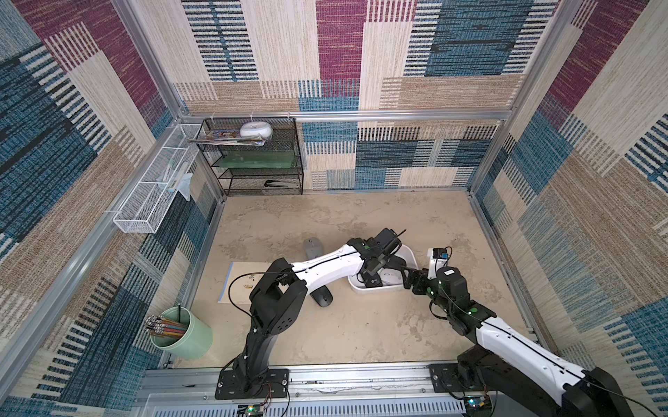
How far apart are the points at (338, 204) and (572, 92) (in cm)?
84.2
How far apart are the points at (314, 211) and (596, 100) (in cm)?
94.1
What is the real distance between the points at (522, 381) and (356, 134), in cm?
89.2
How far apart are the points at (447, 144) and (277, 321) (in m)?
0.962
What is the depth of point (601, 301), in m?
0.670
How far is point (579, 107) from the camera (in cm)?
71.0
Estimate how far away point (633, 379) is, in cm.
60.4
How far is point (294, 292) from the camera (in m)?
0.489
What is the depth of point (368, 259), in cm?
64.0
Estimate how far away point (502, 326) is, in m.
0.566
